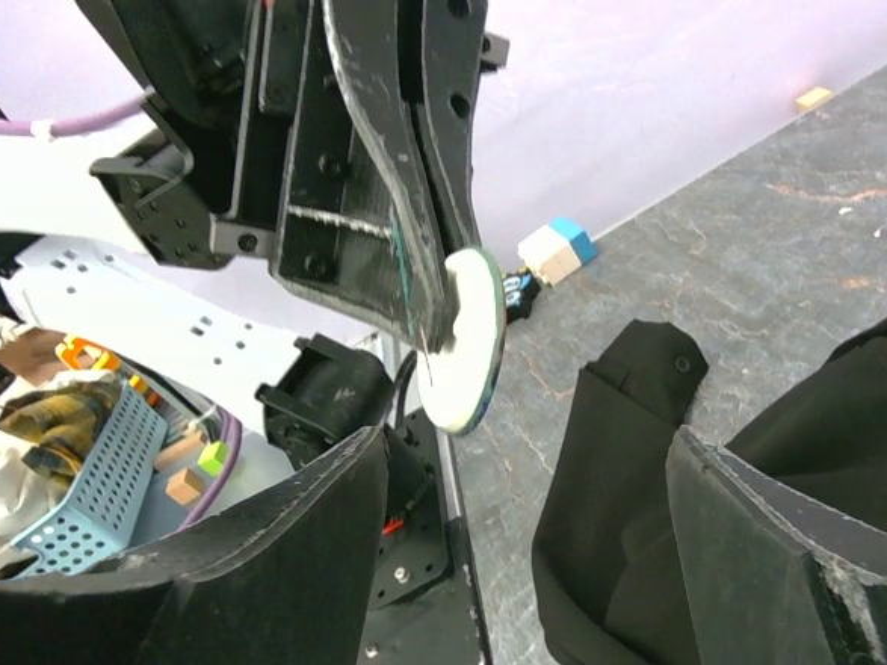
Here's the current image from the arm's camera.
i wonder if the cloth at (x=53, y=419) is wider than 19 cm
No
